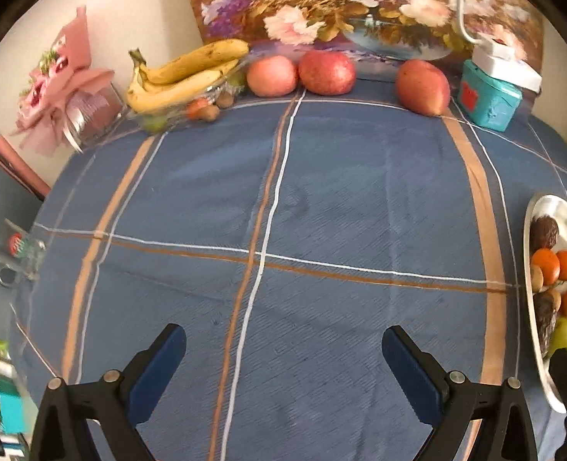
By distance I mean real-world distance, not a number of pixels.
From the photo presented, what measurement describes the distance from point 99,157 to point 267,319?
0.458 metres

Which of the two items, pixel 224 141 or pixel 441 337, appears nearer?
pixel 441 337

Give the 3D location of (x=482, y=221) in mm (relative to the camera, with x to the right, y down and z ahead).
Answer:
(182, -14, 161)

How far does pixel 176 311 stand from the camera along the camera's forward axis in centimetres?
17.4

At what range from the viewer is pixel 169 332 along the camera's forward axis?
0.278ft

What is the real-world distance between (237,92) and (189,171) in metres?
0.143

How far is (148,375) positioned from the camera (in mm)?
62

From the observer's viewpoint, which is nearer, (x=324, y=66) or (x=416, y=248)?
(x=416, y=248)

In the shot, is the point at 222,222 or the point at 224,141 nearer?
the point at 222,222

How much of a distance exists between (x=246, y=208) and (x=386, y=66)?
307 millimetres

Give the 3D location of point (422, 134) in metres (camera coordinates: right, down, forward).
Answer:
(0.155, -0.113, 0.218)

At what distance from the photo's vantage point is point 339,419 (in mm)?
116

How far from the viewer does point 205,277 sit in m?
0.185

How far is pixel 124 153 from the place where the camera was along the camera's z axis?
1.064ft

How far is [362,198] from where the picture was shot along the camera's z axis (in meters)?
0.194

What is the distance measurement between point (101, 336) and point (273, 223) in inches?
8.37

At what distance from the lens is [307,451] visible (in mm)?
106

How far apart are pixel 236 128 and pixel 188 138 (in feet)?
0.238

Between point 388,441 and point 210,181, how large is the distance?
27.8cm

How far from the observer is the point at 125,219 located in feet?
0.789

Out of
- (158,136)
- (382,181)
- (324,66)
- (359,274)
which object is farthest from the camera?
(158,136)

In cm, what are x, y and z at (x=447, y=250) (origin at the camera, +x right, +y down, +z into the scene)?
(13.3, 1.3, 15.8)

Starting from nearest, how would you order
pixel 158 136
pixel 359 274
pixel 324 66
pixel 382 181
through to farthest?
pixel 359 274 < pixel 382 181 < pixel 324 66 < pixel 158 136
